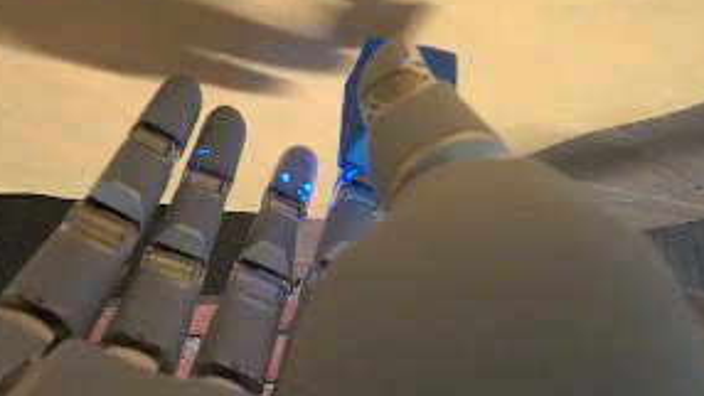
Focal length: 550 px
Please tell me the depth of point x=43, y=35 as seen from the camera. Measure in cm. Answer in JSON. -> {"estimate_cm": 14.2}
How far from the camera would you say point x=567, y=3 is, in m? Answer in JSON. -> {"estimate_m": 0.171}
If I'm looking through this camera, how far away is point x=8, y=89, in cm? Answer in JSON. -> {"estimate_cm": 16.6}
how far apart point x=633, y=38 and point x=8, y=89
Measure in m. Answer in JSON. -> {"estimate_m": 0.203}
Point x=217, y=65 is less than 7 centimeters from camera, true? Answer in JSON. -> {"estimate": false}
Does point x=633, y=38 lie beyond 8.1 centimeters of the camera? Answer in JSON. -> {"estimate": true}
